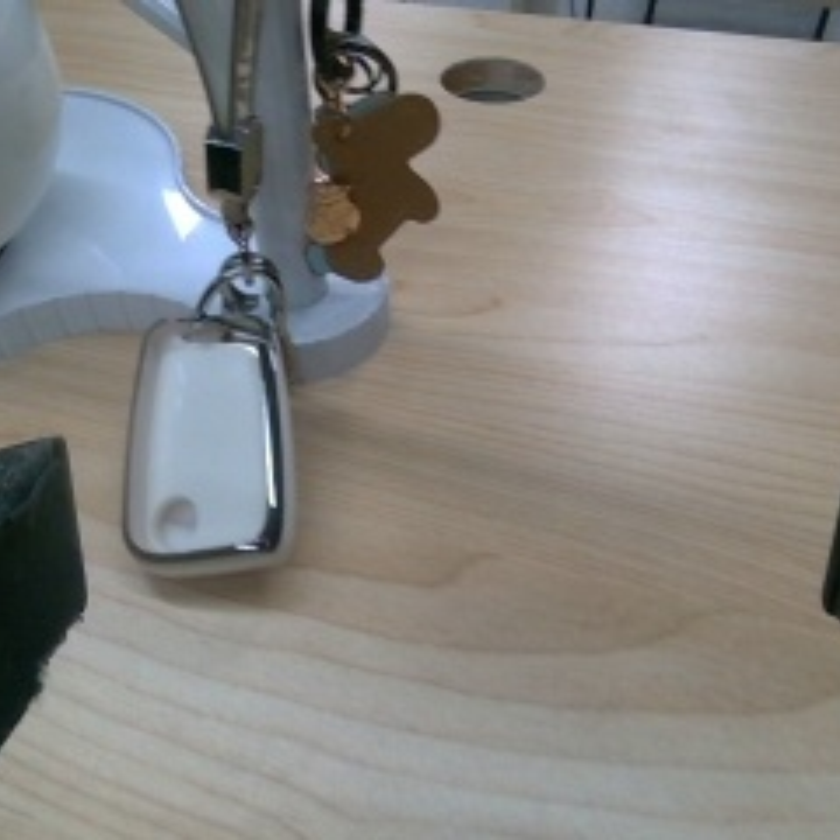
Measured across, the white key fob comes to 3.9 centimeters.
